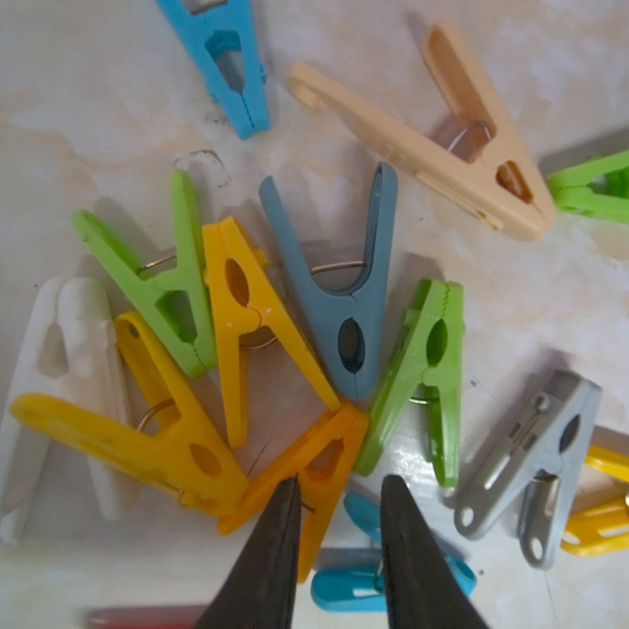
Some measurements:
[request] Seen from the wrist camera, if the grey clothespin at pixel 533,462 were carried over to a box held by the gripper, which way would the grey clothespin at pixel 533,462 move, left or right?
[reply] left
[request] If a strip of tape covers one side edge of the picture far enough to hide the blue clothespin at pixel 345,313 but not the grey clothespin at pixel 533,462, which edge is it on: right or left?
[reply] left
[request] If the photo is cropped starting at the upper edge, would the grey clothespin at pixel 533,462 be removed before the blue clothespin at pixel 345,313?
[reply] no
